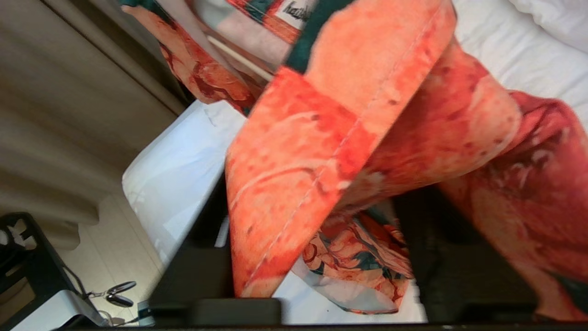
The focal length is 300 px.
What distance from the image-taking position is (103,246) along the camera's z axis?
152.3cm

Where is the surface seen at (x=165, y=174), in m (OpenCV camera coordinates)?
(-0.350, 0.025, 0.798)

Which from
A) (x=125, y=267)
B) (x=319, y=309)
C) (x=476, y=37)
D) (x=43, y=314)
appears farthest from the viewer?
(x=125, y=267)

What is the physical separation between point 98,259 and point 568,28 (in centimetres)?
198.3

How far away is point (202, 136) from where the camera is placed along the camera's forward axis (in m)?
0.812

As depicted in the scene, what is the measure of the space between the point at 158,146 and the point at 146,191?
12.8 centimetres

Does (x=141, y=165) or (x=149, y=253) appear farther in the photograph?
(x=149, y=253)

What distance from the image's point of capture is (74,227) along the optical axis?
5.080 ft

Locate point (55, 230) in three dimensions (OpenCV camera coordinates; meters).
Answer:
(-1.192, 0.322, 1.458)

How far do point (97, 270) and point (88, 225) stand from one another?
0.269 metres

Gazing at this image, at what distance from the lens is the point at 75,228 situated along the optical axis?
1.553m

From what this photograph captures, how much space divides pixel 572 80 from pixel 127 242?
70.78 inches

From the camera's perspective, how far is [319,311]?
0.587 meters

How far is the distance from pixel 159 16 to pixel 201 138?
60.1cm

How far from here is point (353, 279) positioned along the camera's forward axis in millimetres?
583

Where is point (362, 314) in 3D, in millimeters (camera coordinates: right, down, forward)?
(131, 288, 567)

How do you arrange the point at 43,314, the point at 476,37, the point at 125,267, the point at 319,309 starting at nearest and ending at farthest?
the point at 43,314 < the point at 319,309 < the point at 476,37 < the point at 125,267

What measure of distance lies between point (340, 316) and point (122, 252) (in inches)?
52.48

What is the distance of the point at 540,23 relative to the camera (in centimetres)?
69.3

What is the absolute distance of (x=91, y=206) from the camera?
5.118ft

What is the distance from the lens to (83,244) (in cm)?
155.1

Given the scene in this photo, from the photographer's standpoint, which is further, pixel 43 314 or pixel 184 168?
pixel 184 168

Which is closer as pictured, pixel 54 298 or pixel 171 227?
pixel 54 298
